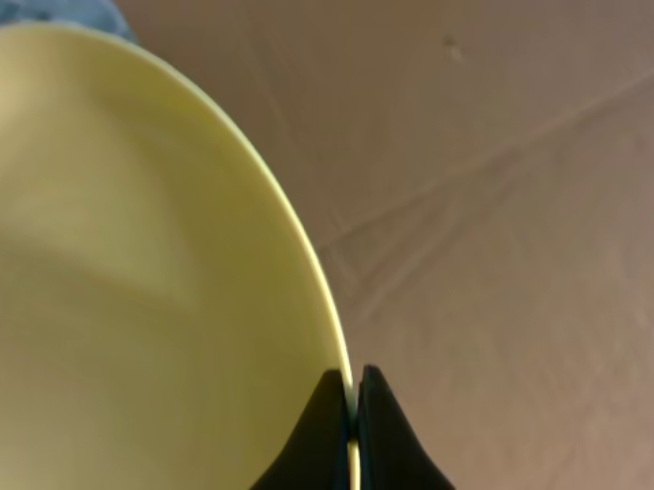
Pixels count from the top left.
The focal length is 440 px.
[INFO] nearer the camera, pixel (544, 27) or pixel (387, 291): Pixel (544, 27).
[INFO] farther item, pixel (352, 135) vs pixel (53, 112): Pixel (352, 135).
[INFO] line length pixel (352, 135) to pixel (459, 119): 5 inches.
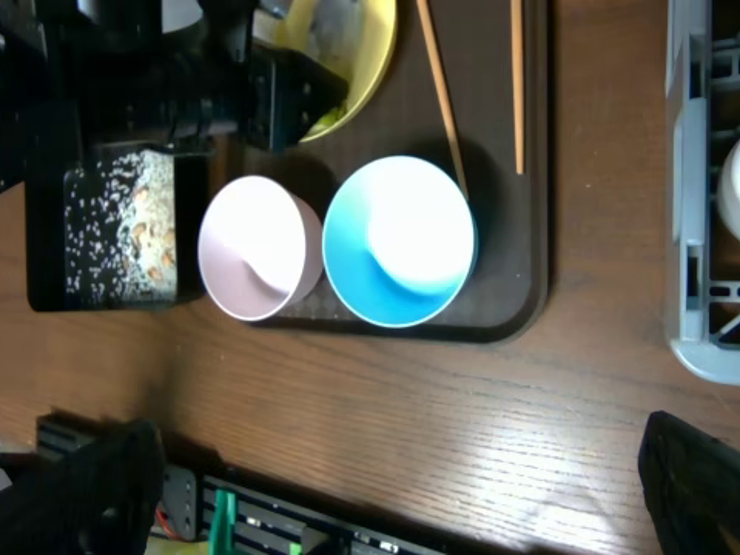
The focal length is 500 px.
[INFO] nearer the camera, pixel (347, 343) or pixel (116, 245): Pixel (347, 343).
[INFO] farther item, pixel (267, 464) vs pixel (93, 128): Pixel (267, 464).
[INFO] line length pixel (267, 464) to pixel (116, 245): 12 inches.
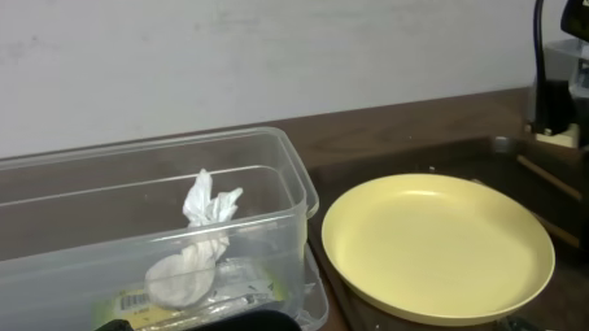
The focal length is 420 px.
[INFO] nearer the camera, pixel (516, 18) or pixel (114, 223): Pixel (114, 223).
[INFO] farther item, pixel (513, 99) vs pixel (462, 321): Pixel (513, 99).
[INFO] line length pixel (513, 99) to pixel (462, 321): 19 inches.
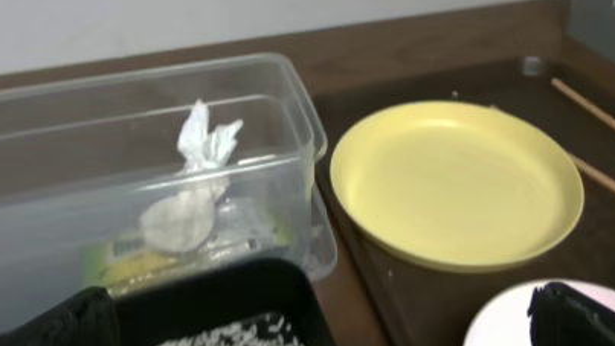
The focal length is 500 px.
[INFO] nearer the camera, pixel (414, 302) or pixel (197, 195): Pixel (197, 195).
[INFO] farther item, pixel (43, 99) vs pixel (113, 171): Pixel (113, 171).
[INFO] line length pixel (197, 195) to pixel (43, 99): 6 inches.
